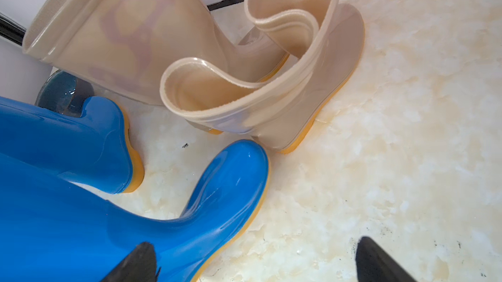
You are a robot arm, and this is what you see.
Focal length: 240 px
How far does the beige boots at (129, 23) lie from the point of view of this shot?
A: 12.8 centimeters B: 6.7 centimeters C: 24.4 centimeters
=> C
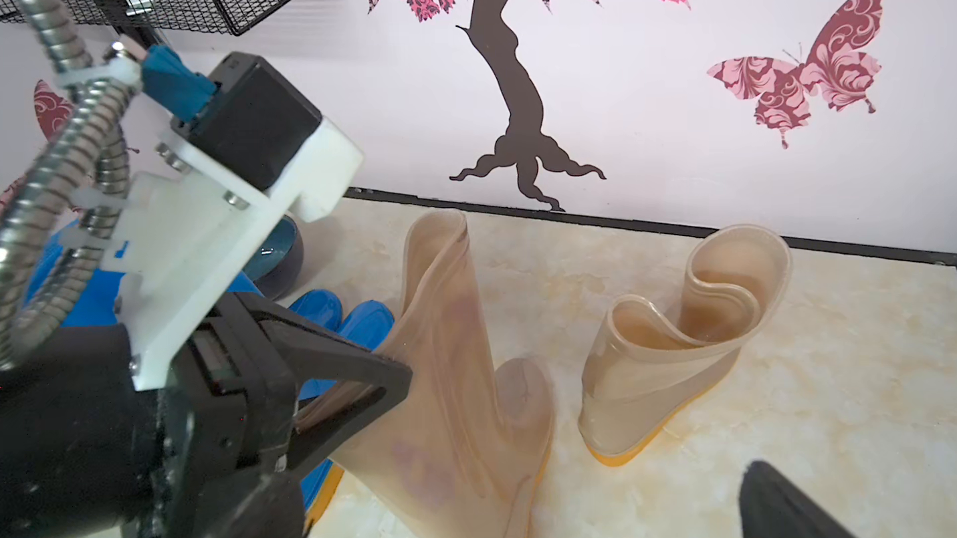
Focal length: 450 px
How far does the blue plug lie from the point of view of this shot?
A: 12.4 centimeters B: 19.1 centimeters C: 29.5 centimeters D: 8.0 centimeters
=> A
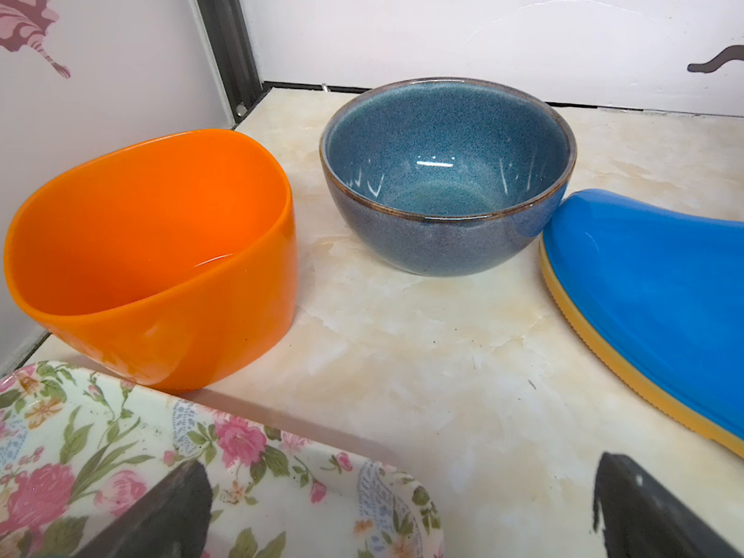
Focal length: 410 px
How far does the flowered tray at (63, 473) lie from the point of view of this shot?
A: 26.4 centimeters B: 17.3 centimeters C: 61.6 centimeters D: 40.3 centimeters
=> B
